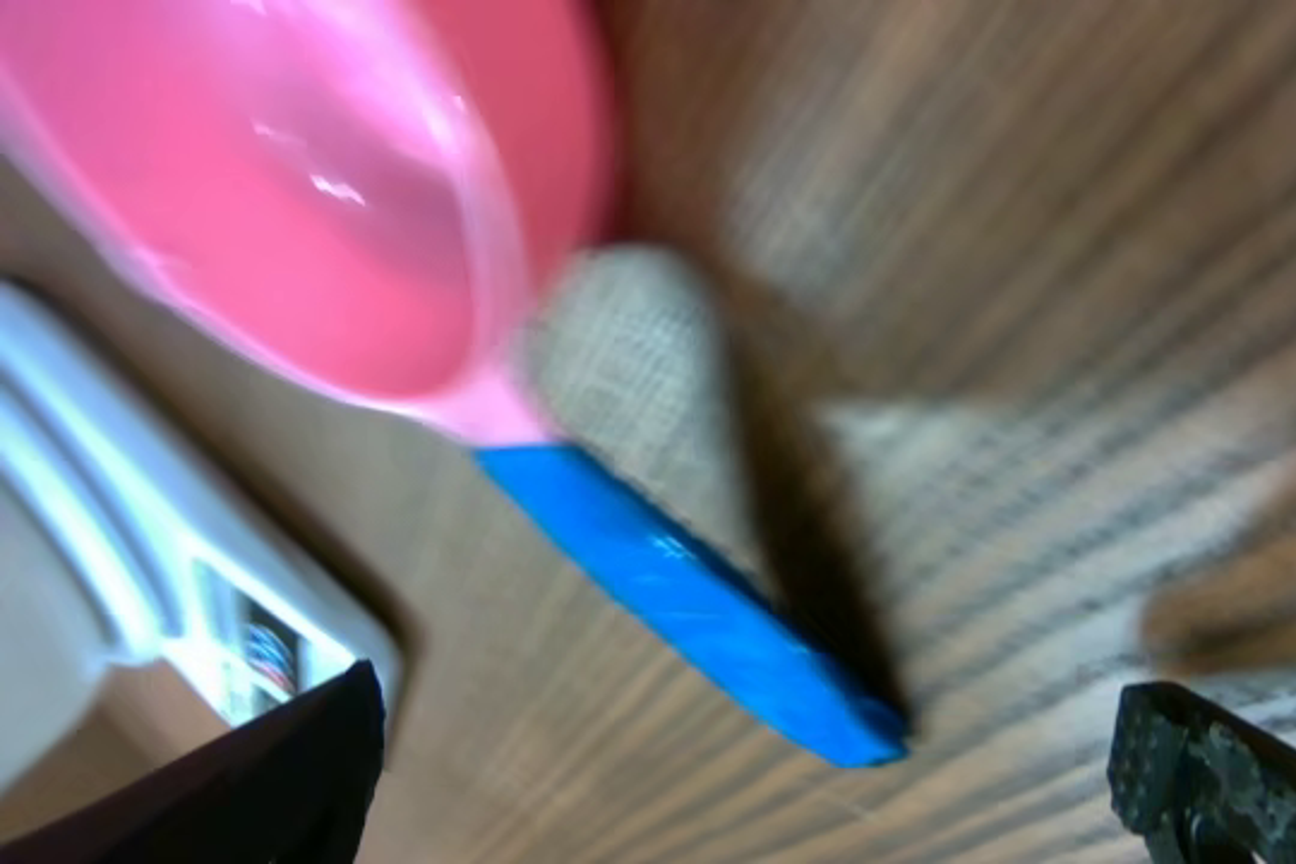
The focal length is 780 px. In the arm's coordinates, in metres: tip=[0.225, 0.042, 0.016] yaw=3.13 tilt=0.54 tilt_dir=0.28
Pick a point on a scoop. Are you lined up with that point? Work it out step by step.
Scoop: pixel (322, 164)
Spot straight below the gripper: (862, 566)
Gap right in the picture ≈ -0.079 m
Gap up in the picture ≈ 0.053 m
Picture right, in the arm's axes = (cos(yaw), sin(yaw)) = (cos(3.13), sin(3.13)) = (-1.000, 0.012)
Picture up, in the arm's axes = (-sin(yaw), cos(yaw)) = (-0.012, -1.000)
Move = gap right * picture right + gap up * picture up = -0.079 * (-1.000, 0.012) + 0.053 * (-0.012, -1.000) = (0.078, -0.054) m
Goal = tip + move = (0.225, 0.042) + (0.078, -0.054) = (0.303, -0.012) m
Length of the move = sqrt(0.078^2 + (-0.054)^2) = 0.095 m
Lined up (within 0.02 m)? 0.095 >= 0.02, so no
